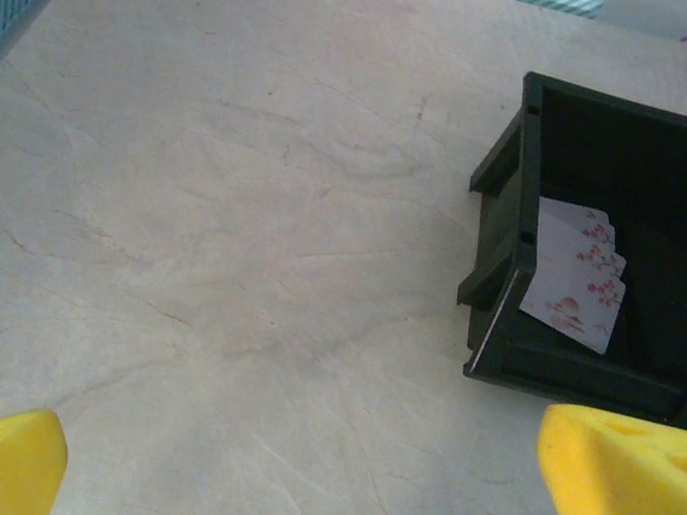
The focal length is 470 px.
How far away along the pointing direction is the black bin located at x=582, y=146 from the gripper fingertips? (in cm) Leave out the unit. 23.7
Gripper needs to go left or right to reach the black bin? right
